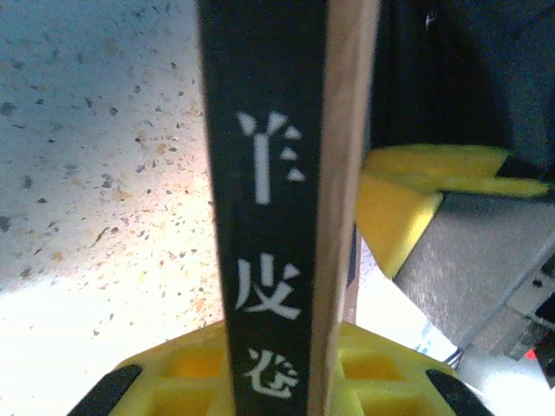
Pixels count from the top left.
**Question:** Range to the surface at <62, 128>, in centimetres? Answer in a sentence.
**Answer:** The surface at <62, 128> has a depth from the camera of 8.9 centimetres.

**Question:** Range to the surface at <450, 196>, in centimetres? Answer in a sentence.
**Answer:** The surface at <450, 196> has a depth from the camera of 10.1 centimetres.

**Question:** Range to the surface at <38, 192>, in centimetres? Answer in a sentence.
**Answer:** The surface at <38, 192> has a depth from the camera of 8.9 centimetres.

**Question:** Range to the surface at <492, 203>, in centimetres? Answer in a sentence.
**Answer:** The surface at <492, 203> has a depth from the camera of 9.7 centimetres.

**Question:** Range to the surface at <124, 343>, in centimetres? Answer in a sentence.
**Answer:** The surface at <124, 343> has a depth from the camera of 12.2 centimetres.

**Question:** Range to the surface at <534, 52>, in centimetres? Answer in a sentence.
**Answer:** The surface at <534, 52> has a depth from the camera of 22.5 centimetres.

